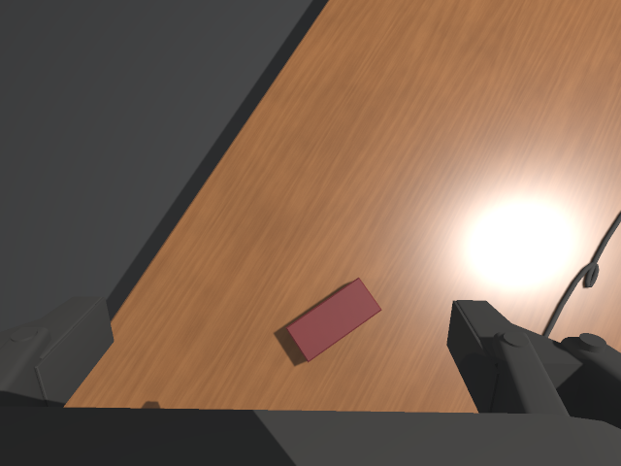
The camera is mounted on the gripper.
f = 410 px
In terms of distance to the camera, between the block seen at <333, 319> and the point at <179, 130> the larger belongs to the point at <179, 130>.
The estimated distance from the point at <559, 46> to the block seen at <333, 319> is 14.1 in.
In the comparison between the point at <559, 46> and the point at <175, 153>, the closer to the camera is the point at <559, 46>.
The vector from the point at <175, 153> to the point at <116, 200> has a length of 8.6 in.
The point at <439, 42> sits 16.2 in from the camera.
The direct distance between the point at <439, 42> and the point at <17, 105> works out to 53.6 in.
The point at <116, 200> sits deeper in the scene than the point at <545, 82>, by 31.3 in.
